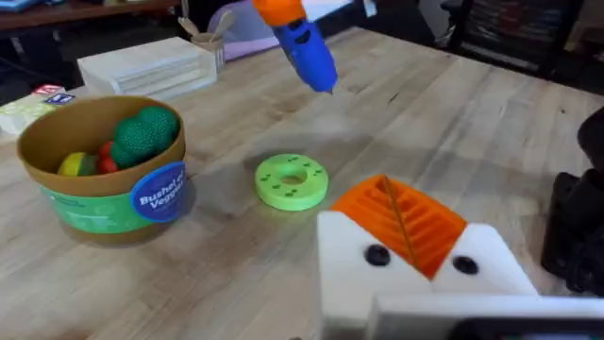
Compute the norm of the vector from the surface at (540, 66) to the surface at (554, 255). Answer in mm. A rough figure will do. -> 1486 mm.
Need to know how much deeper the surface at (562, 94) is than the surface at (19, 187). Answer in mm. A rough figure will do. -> 316 mm.
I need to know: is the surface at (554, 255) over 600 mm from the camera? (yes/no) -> No.
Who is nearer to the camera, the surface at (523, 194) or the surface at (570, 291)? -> The surface at (570, 291).
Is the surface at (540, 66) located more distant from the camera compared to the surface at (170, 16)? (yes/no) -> No.
